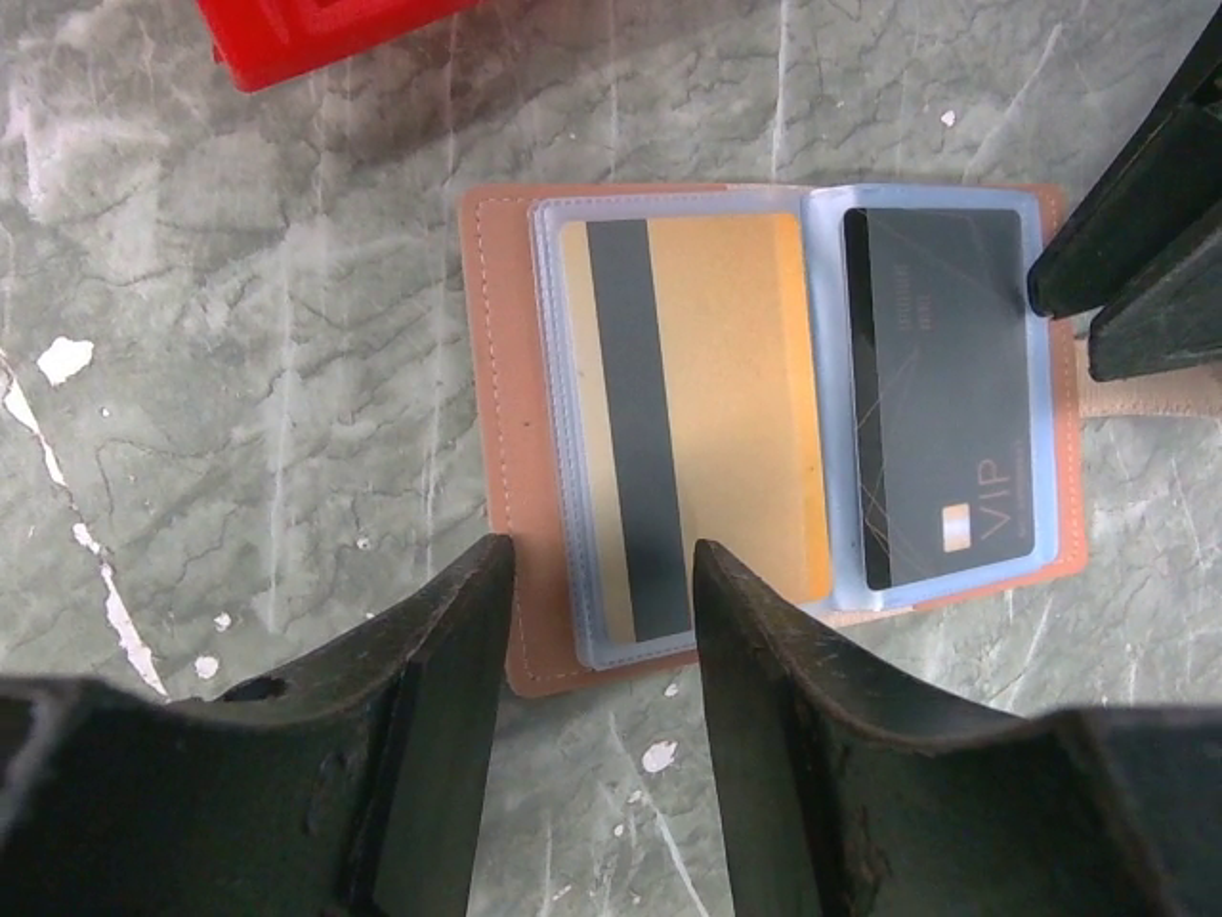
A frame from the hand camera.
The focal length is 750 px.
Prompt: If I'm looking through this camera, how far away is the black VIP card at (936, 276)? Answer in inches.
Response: 6.8 inches

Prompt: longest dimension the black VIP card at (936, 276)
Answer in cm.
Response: 8.5 centimetres

